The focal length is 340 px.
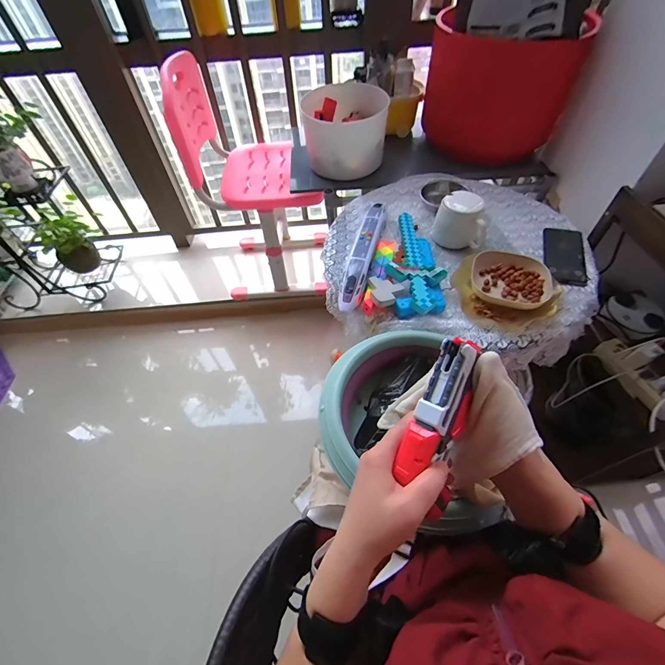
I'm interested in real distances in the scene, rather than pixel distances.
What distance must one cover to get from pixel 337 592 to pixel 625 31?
108.8 cm

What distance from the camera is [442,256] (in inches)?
29.53

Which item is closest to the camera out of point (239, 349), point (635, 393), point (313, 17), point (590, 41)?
point (635, 393)

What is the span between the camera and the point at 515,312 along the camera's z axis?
62.4 cm

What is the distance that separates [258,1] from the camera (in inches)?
39.89

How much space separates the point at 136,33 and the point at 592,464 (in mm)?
1967

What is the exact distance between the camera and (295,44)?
1069 mm

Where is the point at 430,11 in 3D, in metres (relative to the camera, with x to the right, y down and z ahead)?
(0.305, -1.001, 1.059)

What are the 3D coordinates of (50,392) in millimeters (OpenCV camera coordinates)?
(-1681, 355, 2025)

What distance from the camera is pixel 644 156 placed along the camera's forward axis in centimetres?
66.7

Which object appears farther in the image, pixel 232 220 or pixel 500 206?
pixel 232 220

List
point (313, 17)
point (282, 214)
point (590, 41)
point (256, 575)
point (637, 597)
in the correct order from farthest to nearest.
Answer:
1. point (282, 214)
2. point (313, 17)
3. point (590, 41)
4. point (256, 575)
5. point (637, 597)

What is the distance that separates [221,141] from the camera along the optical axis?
121.8 centimetres

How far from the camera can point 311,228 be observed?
59.60 inches

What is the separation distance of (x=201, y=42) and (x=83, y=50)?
35.6 cm

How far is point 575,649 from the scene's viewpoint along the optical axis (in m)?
0.21

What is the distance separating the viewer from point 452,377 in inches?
11.94

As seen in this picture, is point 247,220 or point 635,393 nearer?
point 635,393

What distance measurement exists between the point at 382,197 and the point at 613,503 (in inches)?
72.51

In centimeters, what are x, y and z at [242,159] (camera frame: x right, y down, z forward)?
(-31.0, -59.7, 117.3)

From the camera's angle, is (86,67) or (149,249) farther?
(149,249)

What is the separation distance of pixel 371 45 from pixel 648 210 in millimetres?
958

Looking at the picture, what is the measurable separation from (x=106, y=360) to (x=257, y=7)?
7.101 feet
